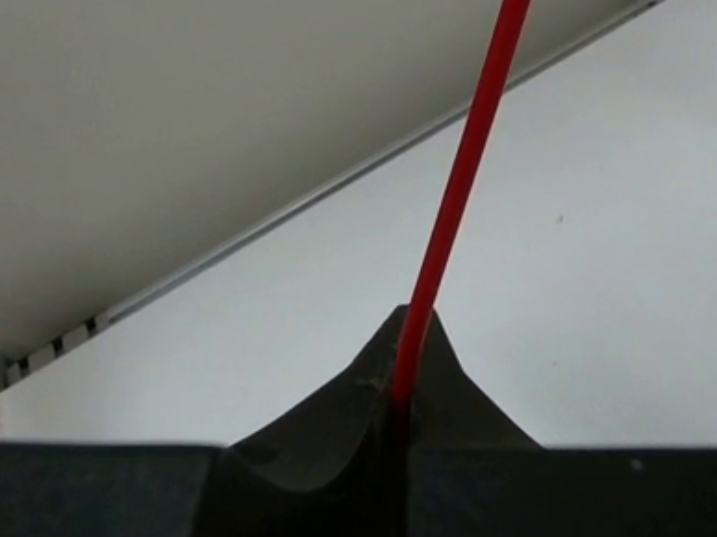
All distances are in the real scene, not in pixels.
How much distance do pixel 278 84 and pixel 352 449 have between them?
1.746 ft

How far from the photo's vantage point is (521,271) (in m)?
0.482

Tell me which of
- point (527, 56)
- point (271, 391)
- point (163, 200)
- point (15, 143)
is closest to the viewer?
point (271, 391)

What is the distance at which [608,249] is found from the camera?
46.9 centimetres

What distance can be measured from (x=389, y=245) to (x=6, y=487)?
508mm

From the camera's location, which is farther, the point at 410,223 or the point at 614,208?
the point at 410,223

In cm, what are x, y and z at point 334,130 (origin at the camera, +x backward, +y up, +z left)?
(-62.6, 11.9, 2.0)

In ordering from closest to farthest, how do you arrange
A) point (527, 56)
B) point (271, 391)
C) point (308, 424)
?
point (308, 424)
point (271, 391)
point (527, 56)

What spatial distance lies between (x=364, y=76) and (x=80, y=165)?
0.756 ft

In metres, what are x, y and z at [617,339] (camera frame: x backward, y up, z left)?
(-0.423, -0.043, -0.155)

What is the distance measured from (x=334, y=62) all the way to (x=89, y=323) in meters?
0.293

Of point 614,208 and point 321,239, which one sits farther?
point 321,239

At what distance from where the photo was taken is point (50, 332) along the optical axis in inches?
24.79

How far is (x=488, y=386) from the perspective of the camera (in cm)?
43.5

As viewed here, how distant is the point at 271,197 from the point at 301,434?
56.3 cm

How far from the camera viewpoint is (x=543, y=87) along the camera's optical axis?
1.985 feet

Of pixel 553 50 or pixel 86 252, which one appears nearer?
pixel 86 252

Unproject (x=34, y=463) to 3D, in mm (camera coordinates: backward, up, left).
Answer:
(-36, -9, 15)

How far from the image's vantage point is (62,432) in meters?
0.530

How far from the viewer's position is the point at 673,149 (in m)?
0.507

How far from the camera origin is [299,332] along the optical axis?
0.517m

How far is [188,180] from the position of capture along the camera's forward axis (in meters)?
0.599

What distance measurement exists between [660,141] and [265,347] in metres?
0.323
